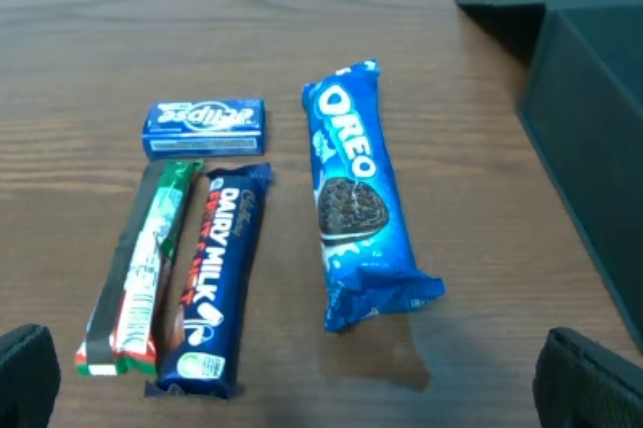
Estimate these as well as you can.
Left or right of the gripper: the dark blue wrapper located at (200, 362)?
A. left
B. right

A.

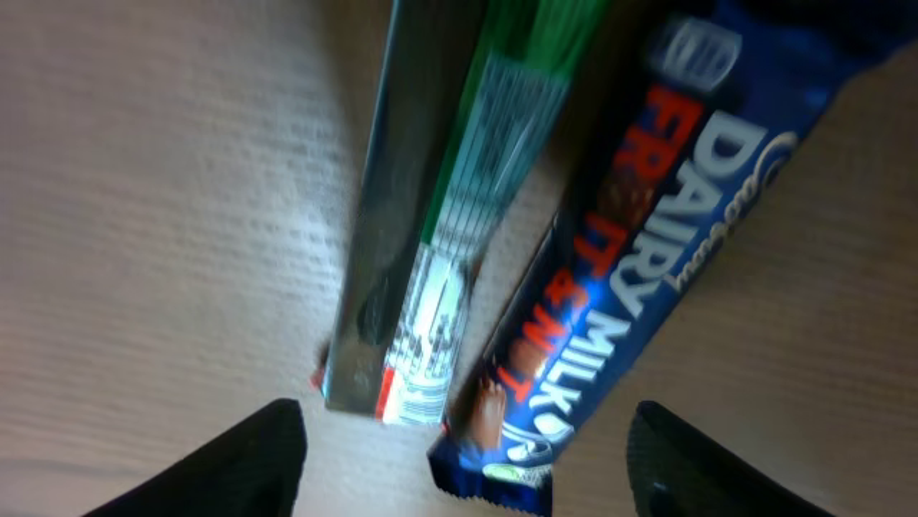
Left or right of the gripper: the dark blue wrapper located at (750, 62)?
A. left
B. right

B.

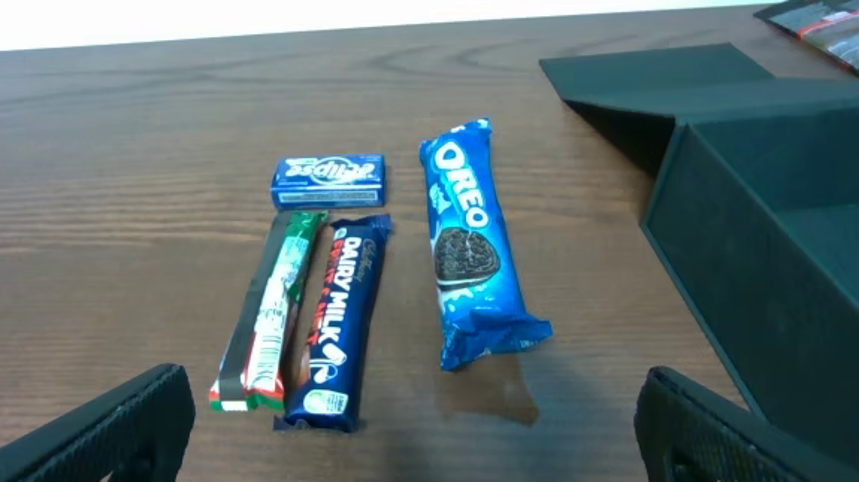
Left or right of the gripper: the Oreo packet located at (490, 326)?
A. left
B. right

B.

